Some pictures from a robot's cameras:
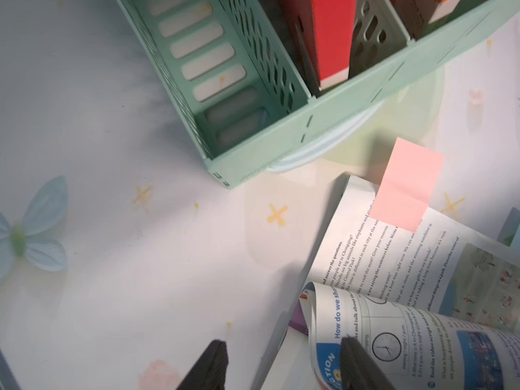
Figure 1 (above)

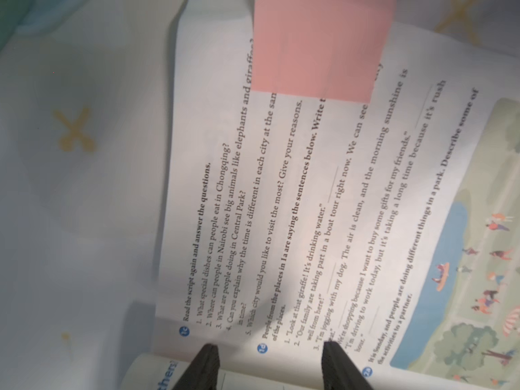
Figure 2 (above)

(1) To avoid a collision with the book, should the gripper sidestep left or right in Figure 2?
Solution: left
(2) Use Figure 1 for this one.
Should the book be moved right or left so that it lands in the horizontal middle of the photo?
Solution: left
